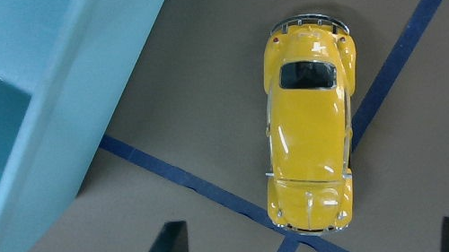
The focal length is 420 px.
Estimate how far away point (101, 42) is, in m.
0.165
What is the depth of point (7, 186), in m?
0.146
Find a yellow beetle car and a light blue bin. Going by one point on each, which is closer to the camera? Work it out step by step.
Yellow beetle car: pixel (310, 48), depth ≈ 20.2 cm
Light blue bin: pixel (83, 35), depth ≈ 14.3 cm
Depths: 14.3 < 20.2
Closer to the camera: light blue bin
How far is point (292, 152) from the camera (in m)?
0.200
